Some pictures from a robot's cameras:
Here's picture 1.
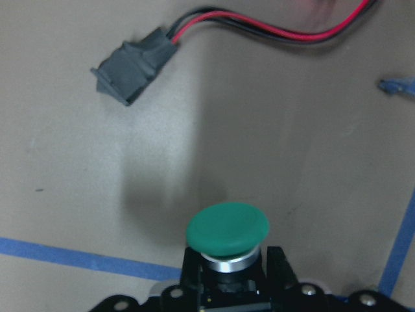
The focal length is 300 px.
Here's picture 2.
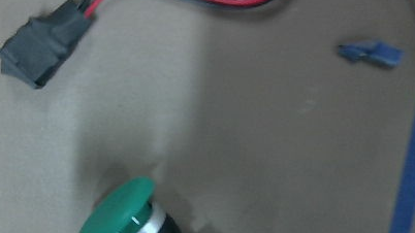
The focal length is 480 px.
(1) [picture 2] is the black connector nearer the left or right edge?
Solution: left
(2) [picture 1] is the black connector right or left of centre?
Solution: left
